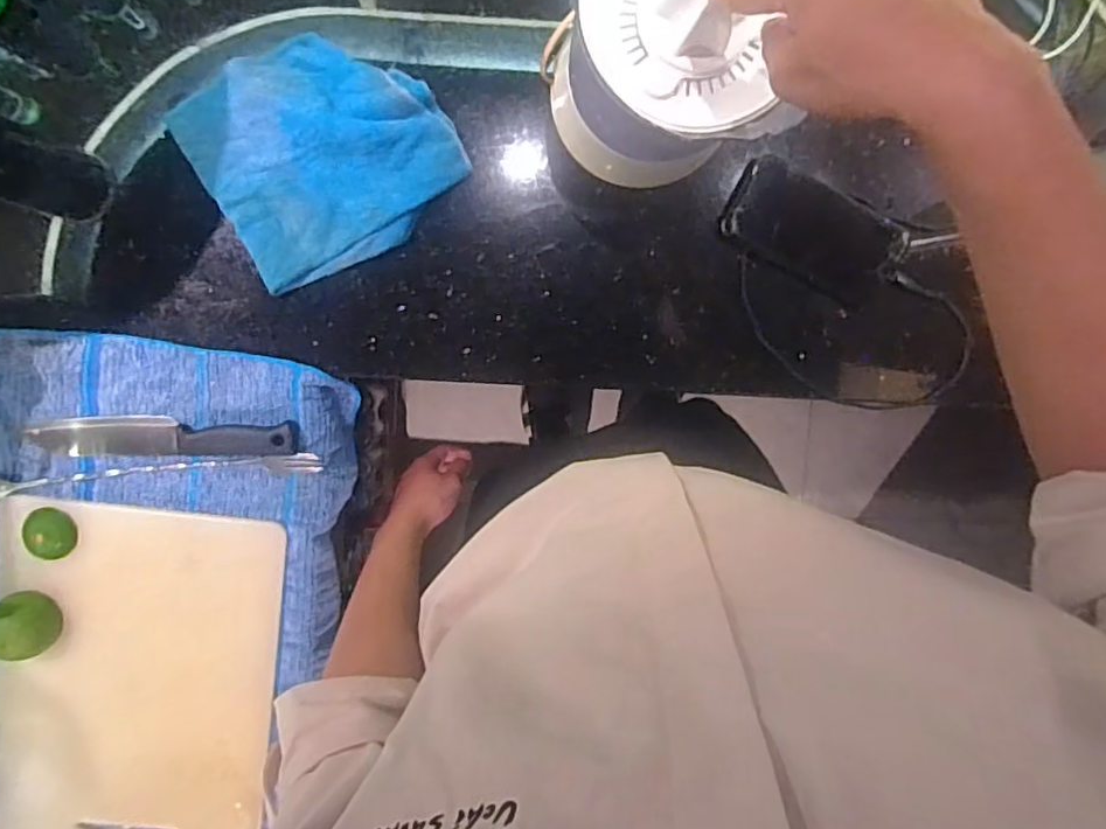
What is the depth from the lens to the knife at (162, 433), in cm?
57.7
